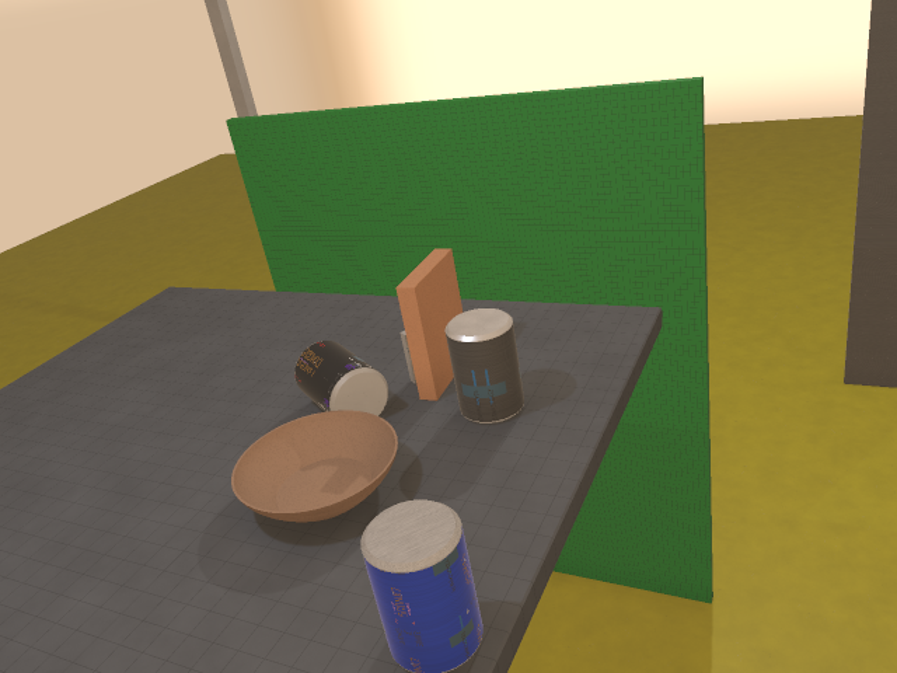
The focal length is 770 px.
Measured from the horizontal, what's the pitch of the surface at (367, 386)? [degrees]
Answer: 90°
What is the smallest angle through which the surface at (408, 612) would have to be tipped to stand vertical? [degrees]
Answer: 0°
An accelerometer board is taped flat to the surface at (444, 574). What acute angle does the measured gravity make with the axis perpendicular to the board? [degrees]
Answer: 90°
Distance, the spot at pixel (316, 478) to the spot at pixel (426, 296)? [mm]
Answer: 236 mm
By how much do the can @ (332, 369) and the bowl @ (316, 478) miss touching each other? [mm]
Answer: 6 mm
